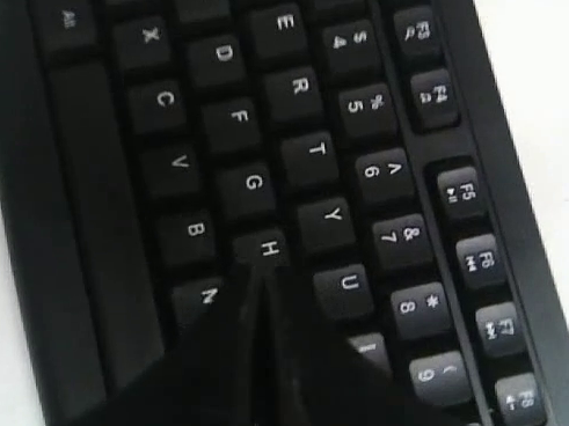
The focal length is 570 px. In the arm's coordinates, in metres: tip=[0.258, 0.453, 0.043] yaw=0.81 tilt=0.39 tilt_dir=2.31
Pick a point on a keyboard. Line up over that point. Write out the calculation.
Keyboard: pixel (213, 96)
Going straight down, the gripper lands at: (254, 307)
Gap right in the picture: about -0.012 m
Gap up in the picture: about 0.058 m
Picture right, in the arm's axes = (cos(yaw), sin(yaw)) = (cos(0.81), sin(0.81)) = (0.689, 0.724)
Picture up, in the arm's axes = (-sin(yaw), cos(yaw)) = (-0.724, 0.689)
Move = gap right * picture right + gap up * picture up = -0.012 * (0.689, 0.724) + 0.058 * (-0.724, 0.689) = (-0.050, 0.031) m
Target = tip + move = (0.258, 0.453) + (-0.050, 0.031) = (0.208, 0.484) m
Length of the move = sqrt((-0.050)^2 + 0.031^2) = 0.059 m
Lined up before moving (within 0.02 m)? 0.059 >= 0.02, so no
